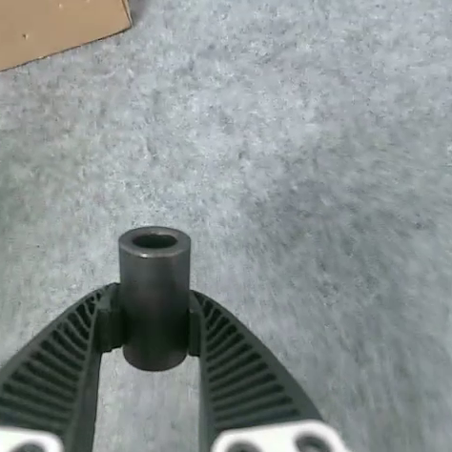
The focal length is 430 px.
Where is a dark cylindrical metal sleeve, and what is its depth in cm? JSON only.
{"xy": [154, 271], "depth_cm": 11.5}
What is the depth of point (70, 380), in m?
0.09
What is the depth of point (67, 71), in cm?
29.7
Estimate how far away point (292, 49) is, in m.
0.28
